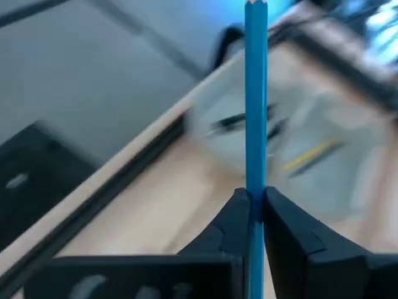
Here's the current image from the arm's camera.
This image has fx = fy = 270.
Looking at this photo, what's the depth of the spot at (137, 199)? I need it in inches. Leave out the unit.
15.0
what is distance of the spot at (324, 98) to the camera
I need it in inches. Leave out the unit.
17.8
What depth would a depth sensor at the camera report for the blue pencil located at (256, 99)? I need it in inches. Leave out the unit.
3.5
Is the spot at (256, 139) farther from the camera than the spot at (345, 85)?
no
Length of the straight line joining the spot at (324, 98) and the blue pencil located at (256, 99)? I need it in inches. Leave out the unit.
16.5
